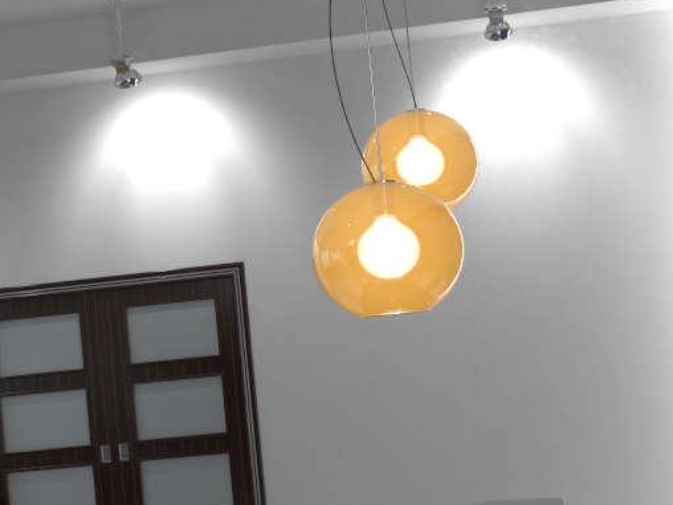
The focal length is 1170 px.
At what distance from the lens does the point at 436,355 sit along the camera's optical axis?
6.60 metres

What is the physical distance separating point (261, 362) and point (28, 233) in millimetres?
1598

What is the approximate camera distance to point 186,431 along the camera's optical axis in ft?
22.6

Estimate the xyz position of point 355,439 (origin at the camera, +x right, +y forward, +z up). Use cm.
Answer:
(11, 665, -106)

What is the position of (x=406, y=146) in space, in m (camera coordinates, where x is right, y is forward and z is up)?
(0.20, 3.44, 0.31)

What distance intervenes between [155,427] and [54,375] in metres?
0.68

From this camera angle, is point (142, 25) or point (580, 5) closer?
point (580, 5)

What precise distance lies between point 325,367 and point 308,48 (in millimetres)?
1803

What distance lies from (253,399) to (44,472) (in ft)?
4.44

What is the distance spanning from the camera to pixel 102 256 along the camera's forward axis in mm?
7034

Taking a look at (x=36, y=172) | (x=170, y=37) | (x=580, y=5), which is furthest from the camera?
(x=36, y=172)

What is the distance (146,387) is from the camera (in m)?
6.96

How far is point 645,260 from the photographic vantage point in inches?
252

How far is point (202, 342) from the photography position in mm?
6916

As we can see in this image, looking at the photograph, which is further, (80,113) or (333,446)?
(80,113)

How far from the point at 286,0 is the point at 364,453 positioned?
8.40 ft

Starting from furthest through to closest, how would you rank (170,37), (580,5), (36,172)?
(36,172) > (170,37) > (580,5)

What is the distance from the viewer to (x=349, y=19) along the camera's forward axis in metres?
6.53

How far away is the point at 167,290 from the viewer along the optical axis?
6.96 meters

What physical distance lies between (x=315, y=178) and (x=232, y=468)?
5.71 feet

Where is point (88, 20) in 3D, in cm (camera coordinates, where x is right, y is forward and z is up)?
(-138, 683, 129)

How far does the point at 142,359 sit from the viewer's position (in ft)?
22.9

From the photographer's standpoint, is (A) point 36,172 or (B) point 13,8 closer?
(B) point 13,8
